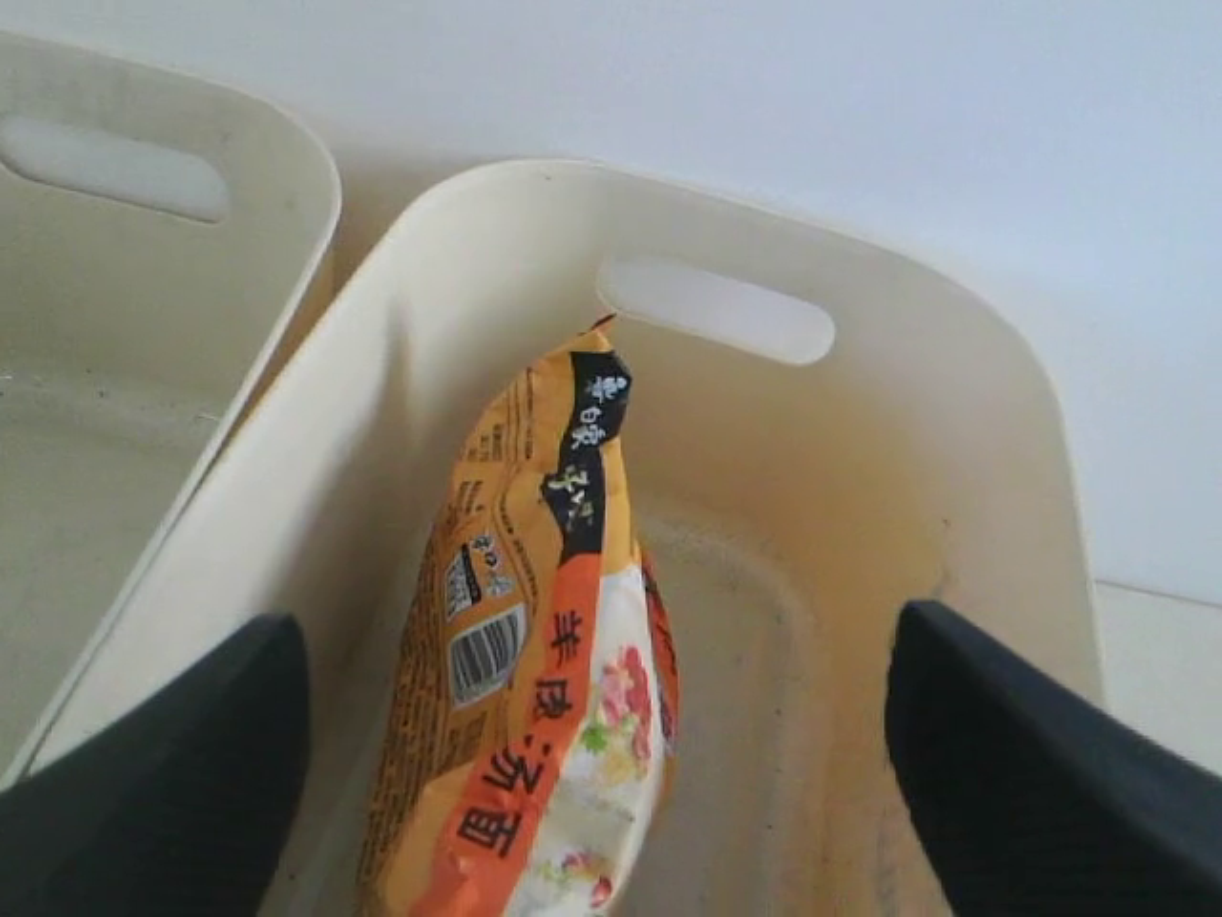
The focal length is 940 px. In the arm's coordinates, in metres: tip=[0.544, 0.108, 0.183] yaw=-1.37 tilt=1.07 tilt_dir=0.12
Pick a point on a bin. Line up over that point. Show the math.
Bin: at (825, 478)
Where the gripper would land: (540, 836)
Offset right in the image: about 0.103 m
Offset up in the image: about 0.146 m
Image right, in the arm's axes = (cos(yaw), sin(yaw)) = (cos(-1.37), sin(-1.37)) = (0.199, -0.980)
Image up, in the arm's axes = (-sin(yaw), cos(yaw)) = (0.980, 0.199)
Move = offset right * image right + offset up * image up = 0.103 * (0.199, -0.980) + 0.146 * (0.980, 0.199) = (0.164, -0.072) m
Target = tip + move = (0.544, 0.108) + (0.164, -0.072) = (0.708, 0.036) m
Distance to move = sqrt(0.164^2 + (-0.072)^2) = 0.179 m
Lined up already (within 0.02 m)? 0.179 >= 0.02, so no
